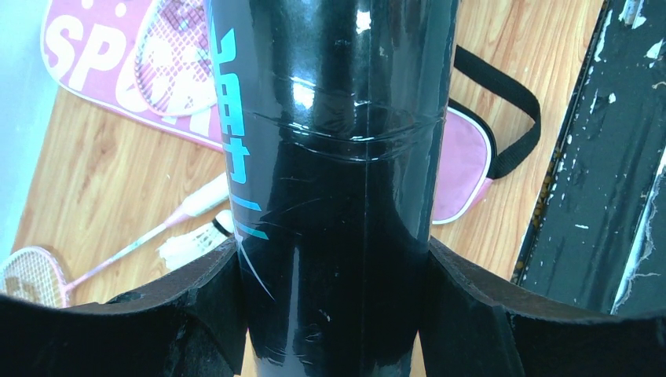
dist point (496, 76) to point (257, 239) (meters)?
0.280 meters.

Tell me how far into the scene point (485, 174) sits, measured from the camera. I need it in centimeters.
27.6 centimeters.

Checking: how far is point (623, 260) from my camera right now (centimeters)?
25.4 centimeters.

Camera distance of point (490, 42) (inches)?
12.0 inches.

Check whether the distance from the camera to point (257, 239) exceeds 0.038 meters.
Yes.

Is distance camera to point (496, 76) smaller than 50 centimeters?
Yes.

